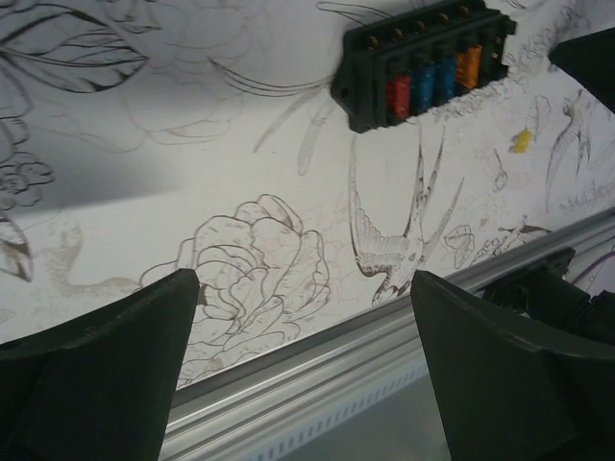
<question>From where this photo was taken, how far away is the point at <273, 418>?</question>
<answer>32.6 centimeters</answer>
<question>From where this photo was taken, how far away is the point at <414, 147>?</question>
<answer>25.3 centimeters</answer>
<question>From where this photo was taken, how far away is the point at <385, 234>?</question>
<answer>28.4 centimeters</answer>
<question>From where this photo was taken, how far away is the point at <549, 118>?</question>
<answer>33.0 centimeters</answer>
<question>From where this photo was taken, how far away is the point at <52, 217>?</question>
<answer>15.4 centimeters</answer>
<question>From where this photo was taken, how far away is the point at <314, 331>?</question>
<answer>29.8 centimeters</answer>
